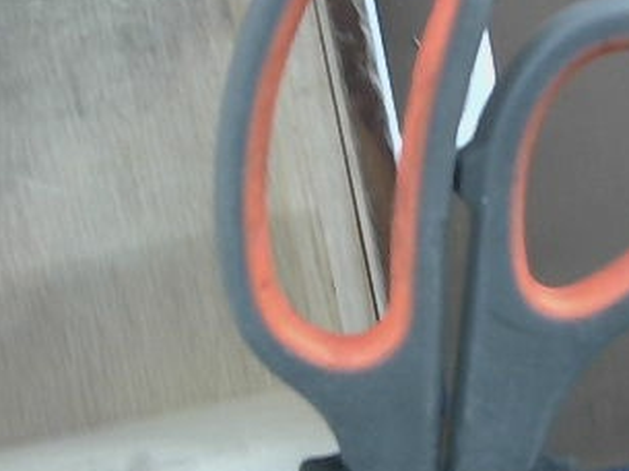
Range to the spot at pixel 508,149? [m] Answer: Approximately 0.135 m
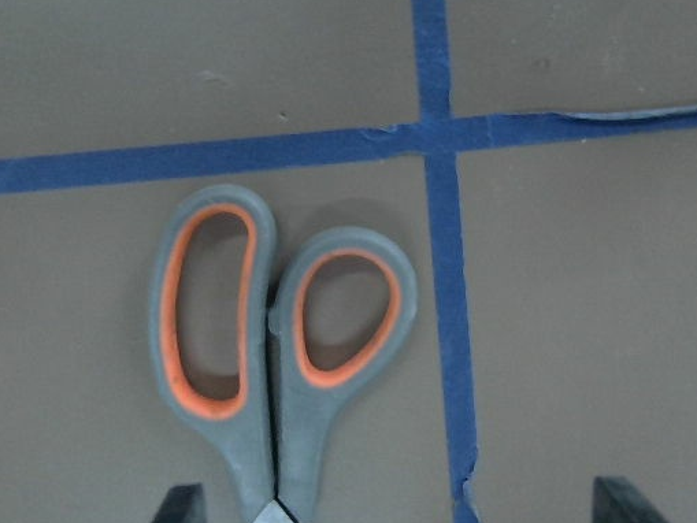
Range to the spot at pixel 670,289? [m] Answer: Approximately 0.200 m
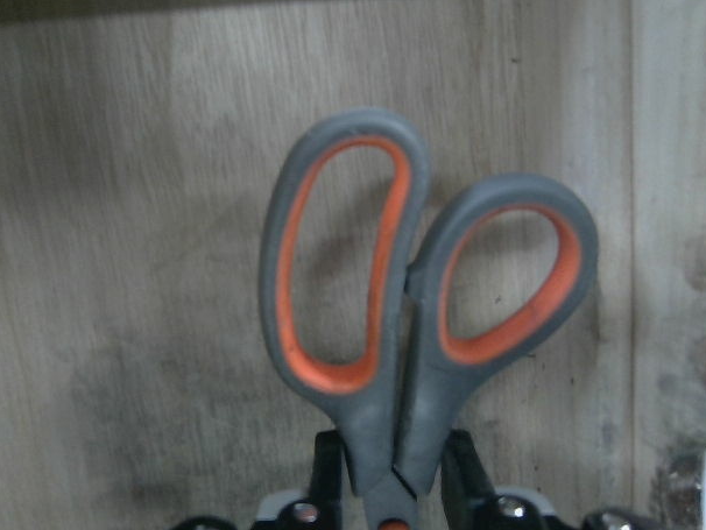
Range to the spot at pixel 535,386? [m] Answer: Approximately 0.176 m
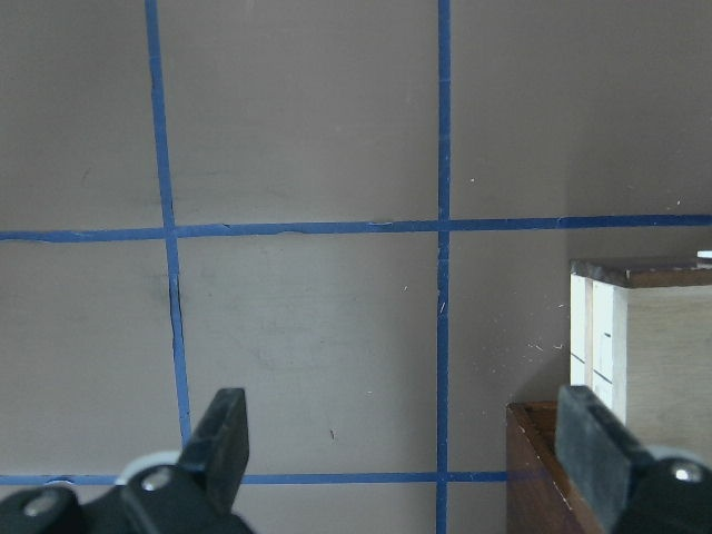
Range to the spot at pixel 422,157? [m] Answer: Approximately 0.442 m
